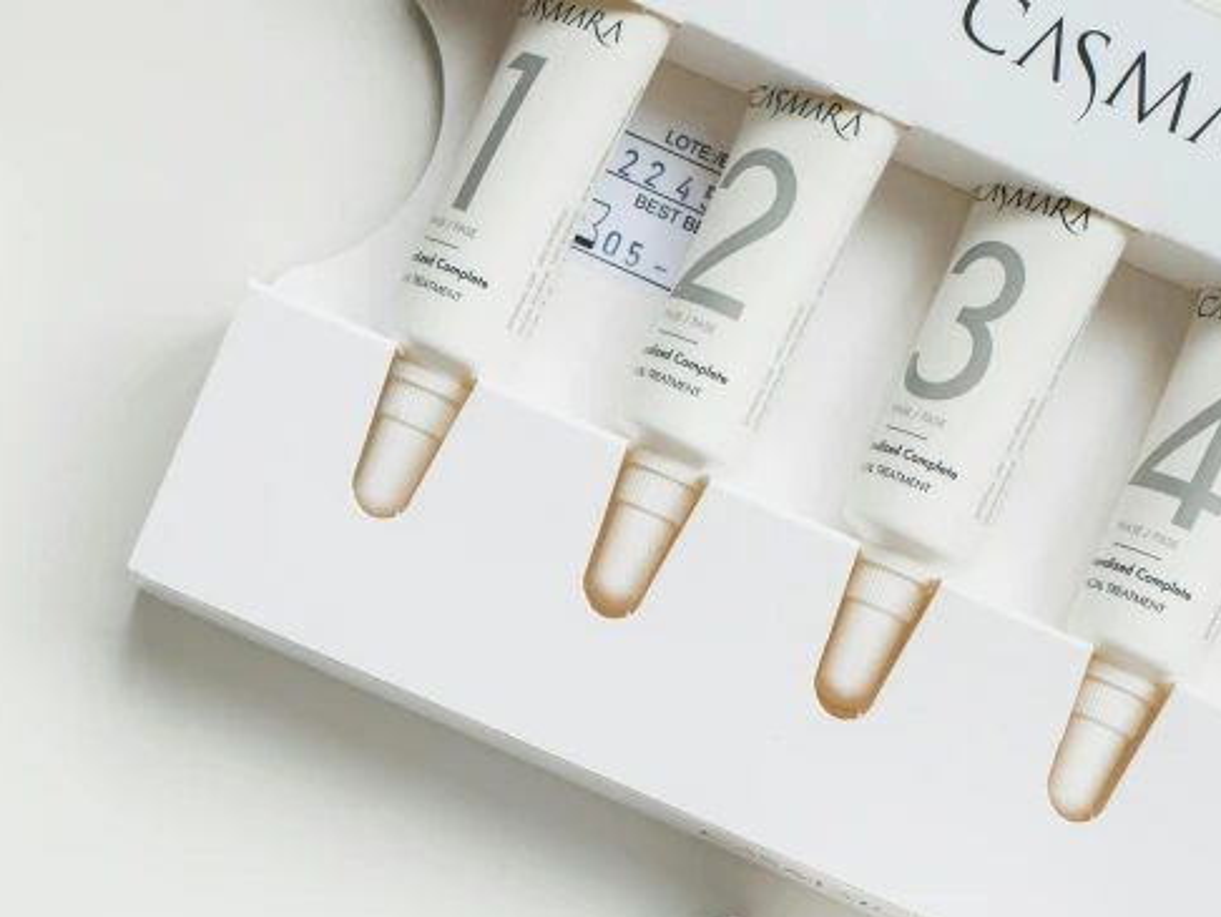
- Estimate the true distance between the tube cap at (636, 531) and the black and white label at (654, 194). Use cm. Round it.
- About 5cm
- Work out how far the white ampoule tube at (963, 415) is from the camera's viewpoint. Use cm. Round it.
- About 29cm
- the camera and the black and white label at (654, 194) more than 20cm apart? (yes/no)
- Yes
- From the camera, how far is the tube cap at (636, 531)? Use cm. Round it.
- About 30cm
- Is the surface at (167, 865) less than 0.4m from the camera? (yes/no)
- Yes
